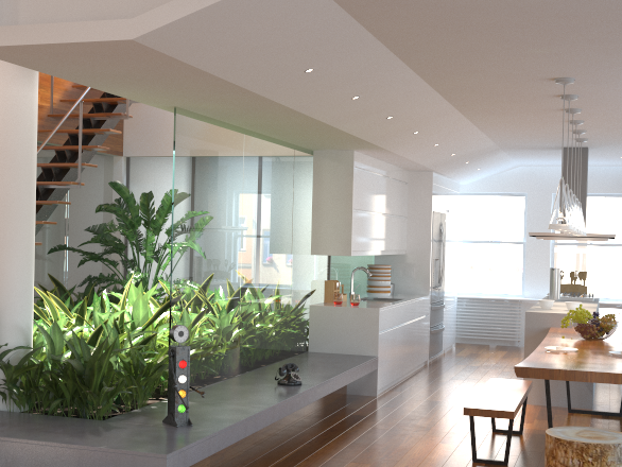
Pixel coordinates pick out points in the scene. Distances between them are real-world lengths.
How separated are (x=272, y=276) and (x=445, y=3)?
3.92 metres

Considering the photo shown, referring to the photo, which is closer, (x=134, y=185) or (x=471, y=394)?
(x=471, y=394)

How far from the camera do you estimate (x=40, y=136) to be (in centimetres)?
864

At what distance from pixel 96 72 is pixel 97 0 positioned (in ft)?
2.28

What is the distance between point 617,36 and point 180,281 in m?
3.06

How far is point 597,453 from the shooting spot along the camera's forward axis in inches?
194

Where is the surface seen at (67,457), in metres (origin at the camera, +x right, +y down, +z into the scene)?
(-1.22, 1.13, 4.68)

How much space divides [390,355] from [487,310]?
4.62 meters

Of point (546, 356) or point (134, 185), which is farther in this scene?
point (134, 185)

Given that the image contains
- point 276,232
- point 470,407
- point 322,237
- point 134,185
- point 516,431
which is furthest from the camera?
point 134,185

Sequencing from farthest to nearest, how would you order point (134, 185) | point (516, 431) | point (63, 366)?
point (134, 185)
point (516, 431)
point (63, 366)

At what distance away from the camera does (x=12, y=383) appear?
216 inches

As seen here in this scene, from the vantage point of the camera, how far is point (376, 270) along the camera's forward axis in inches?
410

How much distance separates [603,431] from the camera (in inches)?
207

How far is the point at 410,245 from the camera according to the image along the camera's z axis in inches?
437

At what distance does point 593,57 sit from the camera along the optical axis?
552 cm

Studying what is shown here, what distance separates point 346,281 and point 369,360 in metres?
1.87

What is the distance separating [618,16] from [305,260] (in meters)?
4.65

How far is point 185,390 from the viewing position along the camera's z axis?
524cm

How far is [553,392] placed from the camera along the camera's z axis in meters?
8.39

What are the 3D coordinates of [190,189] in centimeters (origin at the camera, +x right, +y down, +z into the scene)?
(-81, -30, 631)

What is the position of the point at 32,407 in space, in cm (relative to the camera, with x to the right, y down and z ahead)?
(-166, 103, 555)

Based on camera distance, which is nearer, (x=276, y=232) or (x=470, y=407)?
(x=470, y=407)
